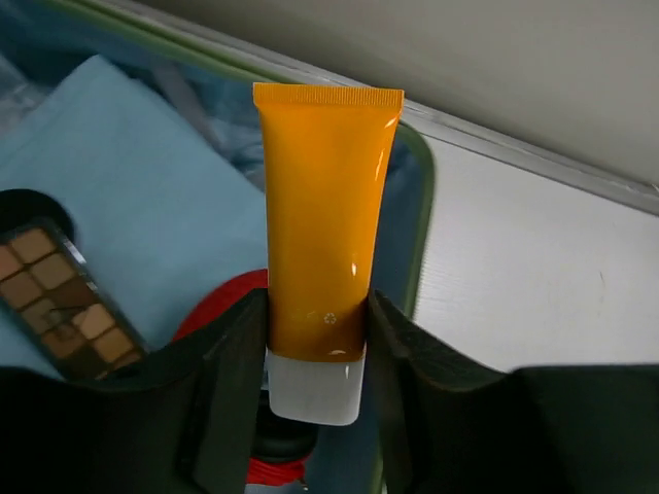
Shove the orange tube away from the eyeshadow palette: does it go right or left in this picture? Right.
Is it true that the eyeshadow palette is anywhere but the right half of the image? Yes.
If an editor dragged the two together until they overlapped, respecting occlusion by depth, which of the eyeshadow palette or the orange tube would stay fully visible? The orange tube.
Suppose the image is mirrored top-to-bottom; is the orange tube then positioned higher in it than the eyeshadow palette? No.
